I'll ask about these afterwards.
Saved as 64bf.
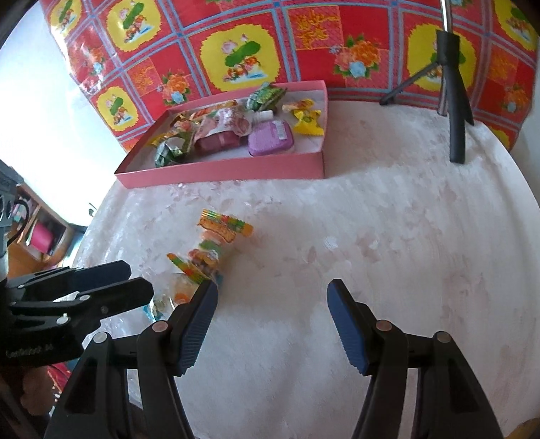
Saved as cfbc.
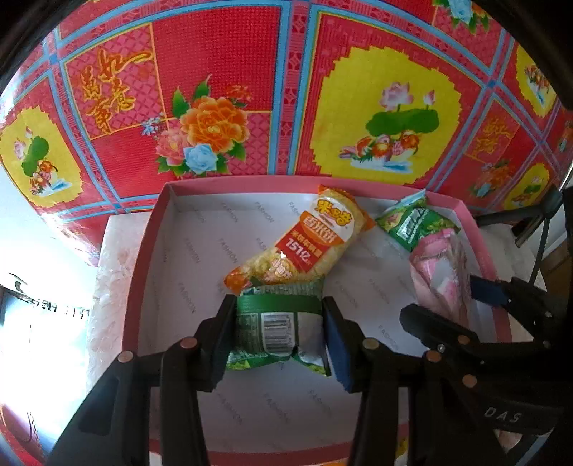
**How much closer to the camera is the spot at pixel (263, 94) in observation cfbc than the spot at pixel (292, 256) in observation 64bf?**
56 mm

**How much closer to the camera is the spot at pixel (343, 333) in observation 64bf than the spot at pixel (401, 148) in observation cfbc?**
48 mm

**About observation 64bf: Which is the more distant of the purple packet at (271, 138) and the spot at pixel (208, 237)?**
the purple packet at (271, 138)

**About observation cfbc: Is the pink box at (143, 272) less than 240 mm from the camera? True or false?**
true

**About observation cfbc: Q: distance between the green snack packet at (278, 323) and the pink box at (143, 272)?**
about 84 mm

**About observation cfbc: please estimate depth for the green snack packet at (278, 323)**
about 95 mm

